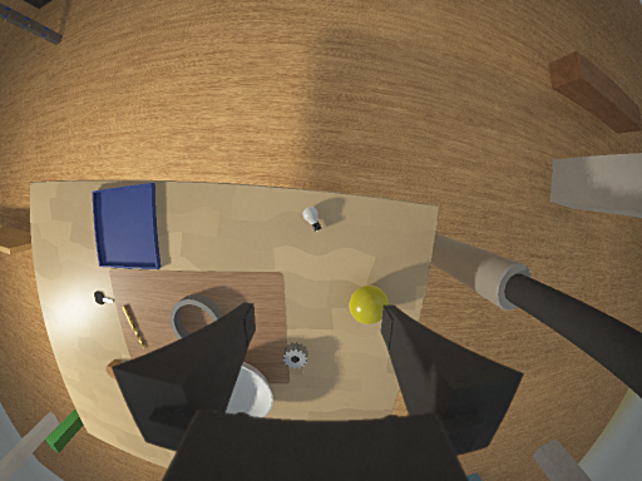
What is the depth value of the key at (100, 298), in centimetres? 39.9 centimetres
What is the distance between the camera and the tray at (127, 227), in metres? 0.379 metres
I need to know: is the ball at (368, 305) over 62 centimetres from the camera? No
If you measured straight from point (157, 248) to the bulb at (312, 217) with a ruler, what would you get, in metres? 0.259 metres
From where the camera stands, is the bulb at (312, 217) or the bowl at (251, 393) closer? The bulb
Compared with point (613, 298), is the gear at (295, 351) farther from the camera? No
